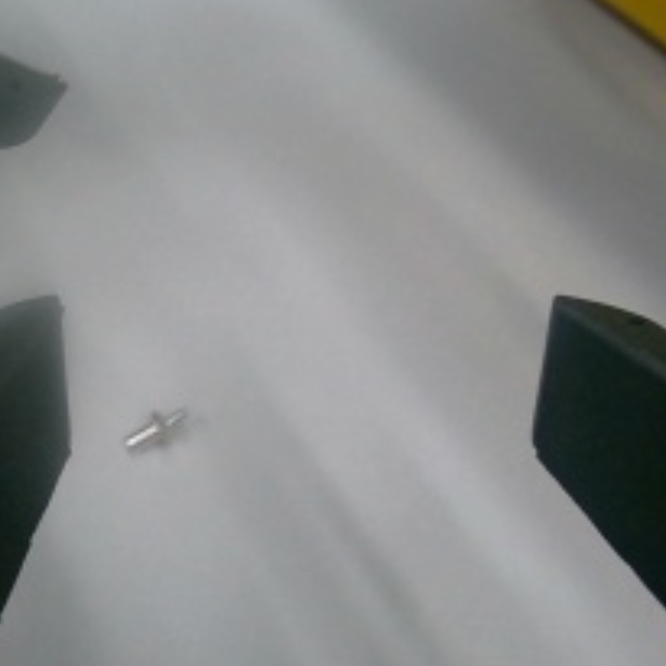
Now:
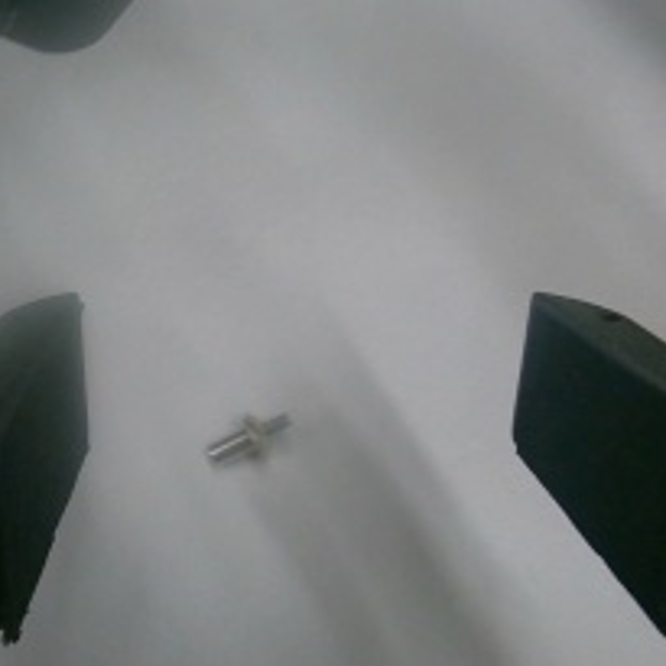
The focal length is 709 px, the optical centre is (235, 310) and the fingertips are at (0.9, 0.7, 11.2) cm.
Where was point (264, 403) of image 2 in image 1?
[170, 399]
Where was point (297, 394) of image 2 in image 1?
[198, 393]
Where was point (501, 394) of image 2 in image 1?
[377, 392]
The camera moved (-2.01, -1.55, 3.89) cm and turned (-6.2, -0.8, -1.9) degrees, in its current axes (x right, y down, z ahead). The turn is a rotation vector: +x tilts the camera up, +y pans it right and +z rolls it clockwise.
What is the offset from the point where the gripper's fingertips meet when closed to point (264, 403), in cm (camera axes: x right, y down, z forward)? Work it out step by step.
Match in image 1: (170, 399)
Lens distortion: small
With the camera's turn undone = (170, 399) rotated by (6.2, 0.8, 1.9) degrees = (179, 320)
Parallax in x = 179 − 264 = -85 px
Pixels from centre = 179 − 235 = -56 px
Depth = (focal length × move right − pixels from centre × move ahead) ÷ parallax = (709 × (-2.01) − (-56) × 3.89) ÷ (-85) = (-1425.09 − (-217.84)) ÷ (-85) = -1207.25 ÷ (-85) = 14.2 cm
Right of the camera = (x − centre x) × depth ÷ focal length = (264 − 235) × 14.2 ÷ 709 = 0.6 cm
Down from the camera = (y − centre y) × depth ÷ focal length = (403 − 310) × 14.2 ÷ 709 = 1.9 cm
Offset = (right, down, depth) − fingertips = (0.6, 1.9, 14.2) − (0.9, 0.7, 11.2) = (-0.3, 1.2, 3.0) cm
Between the fingers? no
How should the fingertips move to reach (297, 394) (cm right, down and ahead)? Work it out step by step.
Match in image 1: (198, 393)
Lens distortion: small
With the camera's turn undone = (198, 393) rotated by (6.2, 0.8, 1.9) degrees = (207, 315)
Parallax in x = 207 − 297 = -90 px
Pixels from centre = 207 − 235 = -28 px
Depth = (focal length × move right − pixels from centre × move ahead) ÷ parallax = (709 × (-2.01) − (-28) × 3.89) ÷ (-90) = (-1425.09 − (-108.92)) ÷ (-90) = -1316.17 ÷ (-90) = 14.6 cm
Right of the camera = (x − centre x) × depth ÷ focal length = (297 − 235) × 14.6 ÷ 709 = 1.3 cm
Down from the camera = (y − centre y) × depth ÷ focal length = (394 − 310) × 14.6 ÷ 709 = 1.7 cm
Offset = (right, down, depth) − fingertips = (1.3, 1.7, 14.6) − (0.9, 0.7, 11.2) = (0.4, 1.0, 3.4) cm
Between the fingers? no
